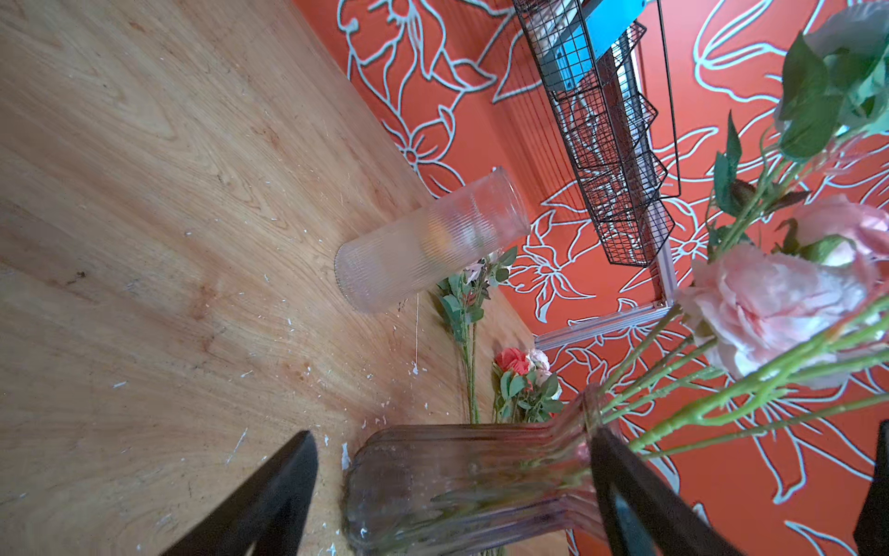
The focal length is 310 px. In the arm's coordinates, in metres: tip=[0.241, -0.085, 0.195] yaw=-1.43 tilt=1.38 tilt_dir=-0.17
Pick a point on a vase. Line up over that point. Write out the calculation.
Vase: pixel (449, 489)
Where the gripper would land: (150, 507)
Offset right in the picture ≈ 0.137 m
Offset up in the picture ≈ 0.016 m
Picture right, in the arm's axes = (cos(yaw), sin(yaw)) = (cos(-1.43), sin(-1.43)) = (0.140, -0.990)
Picture up, in the arm's axes = (-sin(yaw), cos(yaw)) = (0.990, 0.140)
Move = offset right · picture right + offset up · picture up = 0.137 · (0.140, -0.990) + 0.016 · (0.990, 0.140) = (0.035, -0.133) m
Target = tip + move = (0.241, -0.085) + (0.035, -0.133) = (0.276, -0.218) m
Length of the move = √(0.035² + (-0.133)²) = 0.138 m
Lined up already (within 0.02 m)? 0.138 ≥ 0.02, so no
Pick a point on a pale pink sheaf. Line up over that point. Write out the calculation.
Pale pink sheaf: pixel (766, 300)
Where the gripper would land: (150, 507)
Offset right in the picture ≈ 0.113 m
Offset up in the picture ≈ 0.072 m
Picture right, in the arm's axes = (cos(yaw), sin(yaw)) = (cos(-1.43), sin(-1.43)) = (0.140, -0.990)
Picture up, in the arm's axes = (-sin(yaw), cos(yaw)) = (0.990, 0.140)
Move = offset right · picture right + offset up · picture up = 0.113 · (0.140, -0.990) + 0.072 · (0.990, 0.140) = (0.087, -0.102) m
Target = tip + move = (0.241, -0.085) + (0.087, -0.102) = (0.328, -0.187) m
Length of the move = √(0.087² + (-0.102)²) = 0.134 m
Lined up already (within 0.02 m)? 0.134 ≥ 0.02, so no
